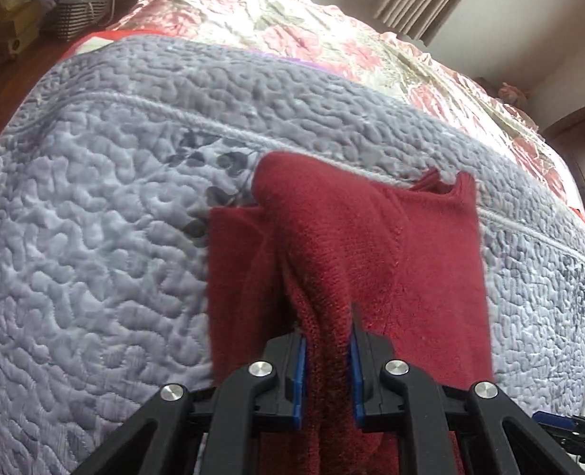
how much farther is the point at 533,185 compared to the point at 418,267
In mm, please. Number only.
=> 140
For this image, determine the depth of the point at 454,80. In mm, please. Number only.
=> 970
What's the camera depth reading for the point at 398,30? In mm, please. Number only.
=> 1217
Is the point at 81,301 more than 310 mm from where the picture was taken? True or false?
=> false
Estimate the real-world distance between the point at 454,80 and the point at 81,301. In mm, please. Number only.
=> 1356
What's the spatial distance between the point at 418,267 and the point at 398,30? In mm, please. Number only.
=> 1587
